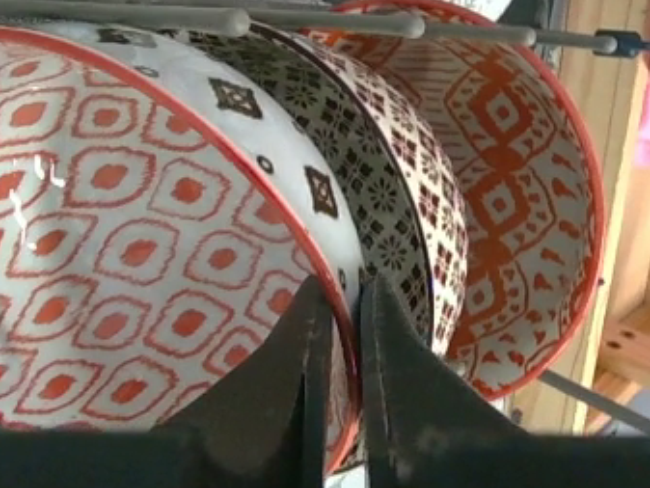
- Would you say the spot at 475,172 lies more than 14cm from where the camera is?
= yes
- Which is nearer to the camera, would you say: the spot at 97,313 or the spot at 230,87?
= spot at 230,87
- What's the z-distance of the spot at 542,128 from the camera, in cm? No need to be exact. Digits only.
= 21
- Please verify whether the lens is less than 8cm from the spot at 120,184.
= no
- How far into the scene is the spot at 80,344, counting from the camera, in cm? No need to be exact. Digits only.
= 19
